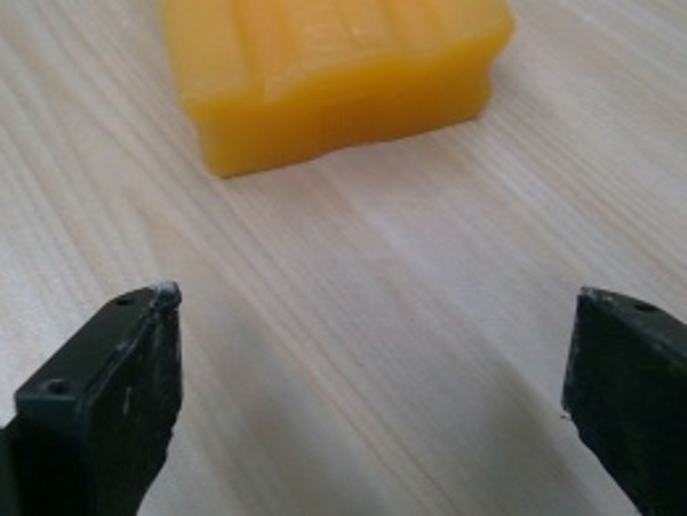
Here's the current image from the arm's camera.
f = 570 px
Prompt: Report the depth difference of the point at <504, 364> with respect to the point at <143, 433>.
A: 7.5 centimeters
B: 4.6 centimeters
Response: B: 4.6 centimeters

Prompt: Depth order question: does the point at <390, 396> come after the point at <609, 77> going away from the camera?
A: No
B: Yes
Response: A: No

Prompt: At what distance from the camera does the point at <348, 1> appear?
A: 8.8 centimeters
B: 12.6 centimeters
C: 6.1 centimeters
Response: B: 12.6 centimeters

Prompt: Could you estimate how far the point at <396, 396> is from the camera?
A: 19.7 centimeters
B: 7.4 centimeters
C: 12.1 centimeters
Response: C: 12.1 centimeters

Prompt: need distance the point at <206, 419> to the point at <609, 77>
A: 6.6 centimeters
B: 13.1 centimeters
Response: B: 13.1 centimeters

